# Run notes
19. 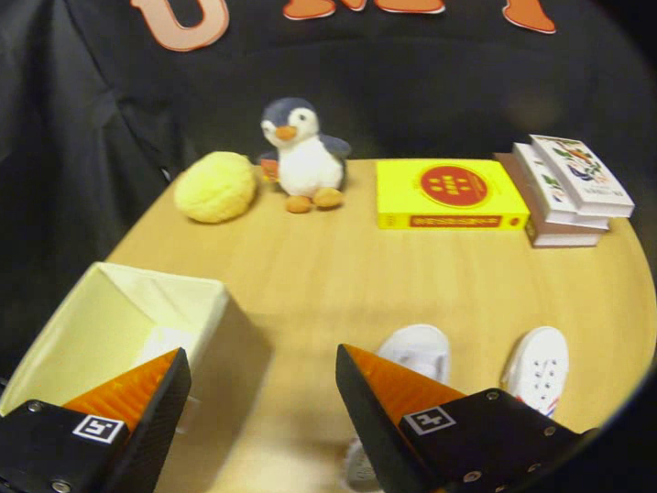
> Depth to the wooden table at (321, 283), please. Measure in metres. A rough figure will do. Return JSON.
{"value_m": 0.43}
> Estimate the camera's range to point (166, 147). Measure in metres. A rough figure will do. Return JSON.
{"value_m": 0.90}
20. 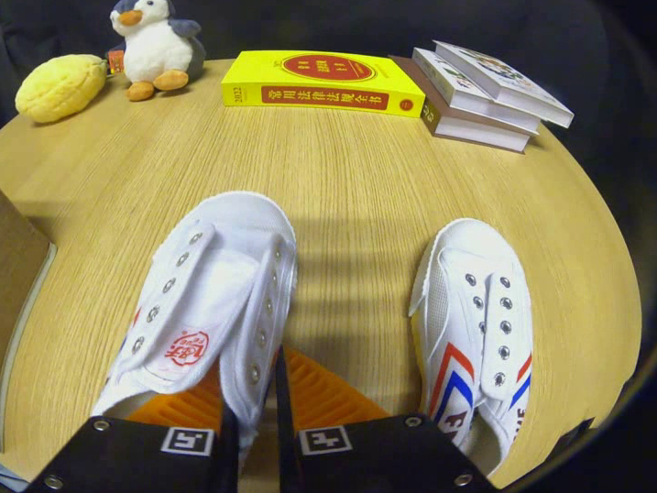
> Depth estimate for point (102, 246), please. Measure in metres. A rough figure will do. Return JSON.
{"value_m": 0.20}
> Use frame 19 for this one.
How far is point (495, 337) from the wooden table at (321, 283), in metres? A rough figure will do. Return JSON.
{"value_m": 0.26}
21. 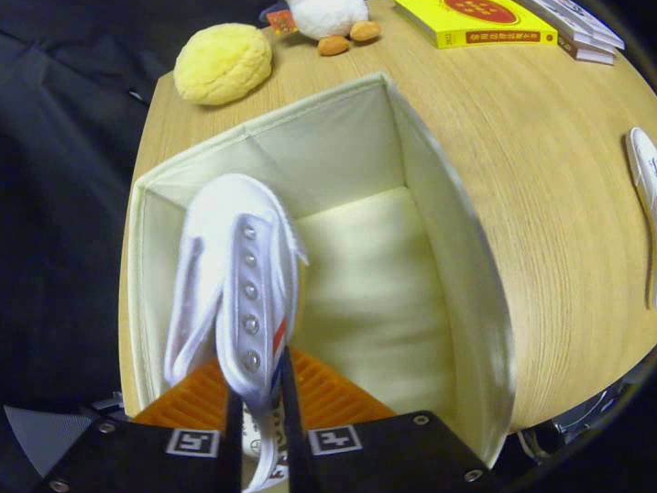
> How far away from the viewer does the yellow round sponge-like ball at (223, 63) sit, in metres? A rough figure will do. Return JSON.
{"value_m": 0.31}
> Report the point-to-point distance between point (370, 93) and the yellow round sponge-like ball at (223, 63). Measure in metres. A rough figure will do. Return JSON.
{"value_m": 0.28}
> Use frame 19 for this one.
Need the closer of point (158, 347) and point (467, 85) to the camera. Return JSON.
{"value": "point (158, 347)"}
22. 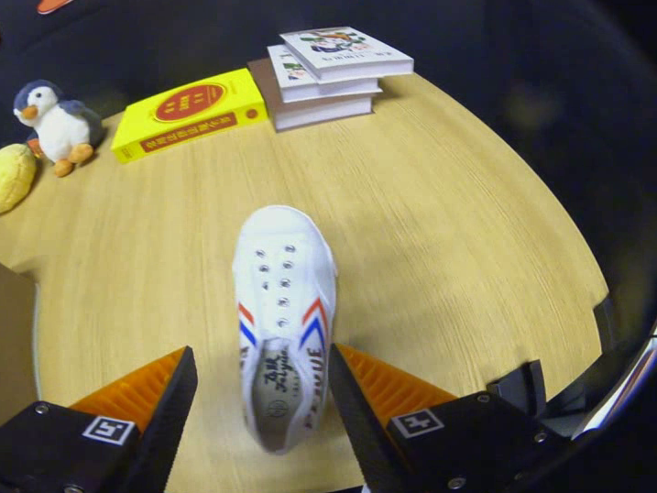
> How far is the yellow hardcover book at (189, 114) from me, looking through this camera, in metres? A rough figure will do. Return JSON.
{"value_m": 0.40}
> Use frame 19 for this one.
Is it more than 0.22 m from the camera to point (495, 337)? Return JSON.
{"value": true}
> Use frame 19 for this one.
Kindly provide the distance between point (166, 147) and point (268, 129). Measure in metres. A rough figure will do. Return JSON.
{"value_m": 0.66}
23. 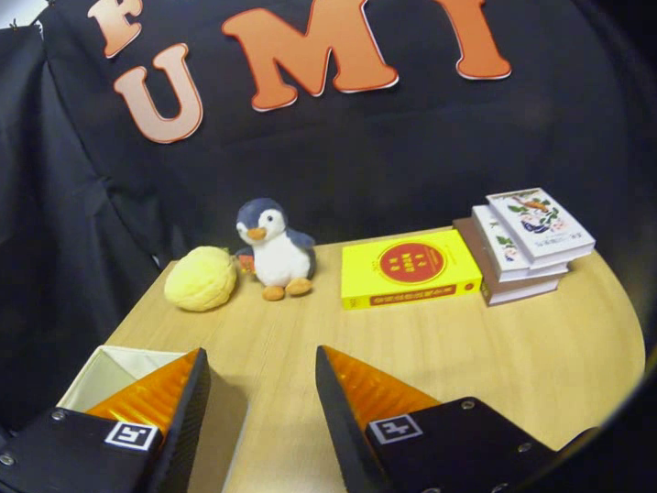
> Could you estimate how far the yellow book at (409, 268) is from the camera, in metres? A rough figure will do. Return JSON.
{"value_m": 0.57}
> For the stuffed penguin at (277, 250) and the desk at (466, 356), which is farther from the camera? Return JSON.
{"value": "stuffed penguin"}
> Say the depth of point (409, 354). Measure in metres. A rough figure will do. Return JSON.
{"value_m": 0.44}
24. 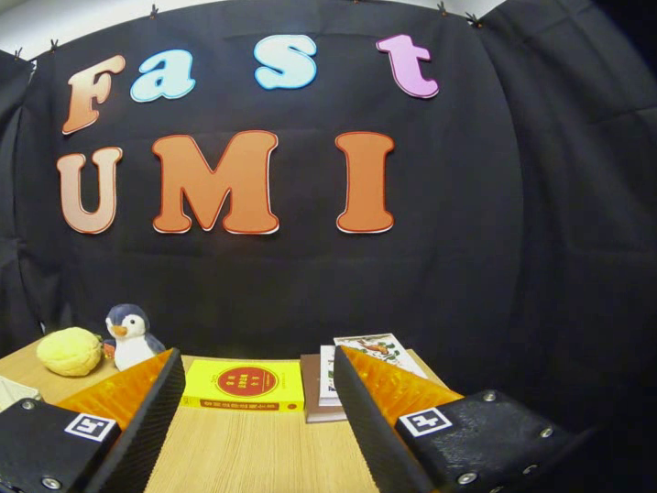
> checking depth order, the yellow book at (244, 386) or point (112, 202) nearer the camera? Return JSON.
{"value": "yellow book at (244, 386)"}
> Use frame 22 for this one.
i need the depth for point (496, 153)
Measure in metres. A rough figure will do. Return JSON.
{"value_m": 0.38}
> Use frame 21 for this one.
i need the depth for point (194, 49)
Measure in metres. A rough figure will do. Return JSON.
{"value_m": 0.29}
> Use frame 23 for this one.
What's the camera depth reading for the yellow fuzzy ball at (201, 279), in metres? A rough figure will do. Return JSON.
{"value_m": 0.57}
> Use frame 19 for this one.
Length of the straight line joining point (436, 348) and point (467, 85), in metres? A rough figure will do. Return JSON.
{"value_m": 0.62}
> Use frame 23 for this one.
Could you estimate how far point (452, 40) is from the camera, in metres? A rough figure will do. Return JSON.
{"value_m": 0.50}
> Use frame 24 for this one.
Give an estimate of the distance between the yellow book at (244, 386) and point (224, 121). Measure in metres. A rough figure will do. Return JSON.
{"value_m": 0.79}
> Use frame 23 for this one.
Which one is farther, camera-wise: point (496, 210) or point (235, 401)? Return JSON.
{"value": "point (496, 210)"}
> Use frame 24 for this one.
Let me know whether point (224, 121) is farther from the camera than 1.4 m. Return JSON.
{"value": false}
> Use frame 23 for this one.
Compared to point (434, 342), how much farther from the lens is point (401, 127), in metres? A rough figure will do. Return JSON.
{"value_m": 0.21}
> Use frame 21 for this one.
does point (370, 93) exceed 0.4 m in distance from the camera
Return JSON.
{"value": false}
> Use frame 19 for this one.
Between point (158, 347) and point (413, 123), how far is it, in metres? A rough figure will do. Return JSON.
{"value_m": 0.74}
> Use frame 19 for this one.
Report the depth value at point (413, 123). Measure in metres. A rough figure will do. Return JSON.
{"value_m": 0.66}
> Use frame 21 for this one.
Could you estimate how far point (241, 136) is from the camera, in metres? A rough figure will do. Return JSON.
{"value_m": 0.16}
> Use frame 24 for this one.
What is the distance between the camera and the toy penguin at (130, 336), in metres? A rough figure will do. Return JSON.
{"value_m": 0.53}
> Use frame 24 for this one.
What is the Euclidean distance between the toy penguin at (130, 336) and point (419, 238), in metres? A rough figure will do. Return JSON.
{"value_m": 0.80}
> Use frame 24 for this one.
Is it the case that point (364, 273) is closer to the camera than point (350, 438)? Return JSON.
{"value": false}
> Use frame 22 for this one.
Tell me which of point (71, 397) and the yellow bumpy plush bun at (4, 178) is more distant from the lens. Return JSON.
{"value": "yellow bumpy plush bun at (4, 178)"}
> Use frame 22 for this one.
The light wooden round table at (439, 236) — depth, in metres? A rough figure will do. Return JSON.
{"value_m": 0.31}
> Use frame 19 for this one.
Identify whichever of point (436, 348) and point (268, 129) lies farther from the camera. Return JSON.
{"value": "point (268, 129)"}
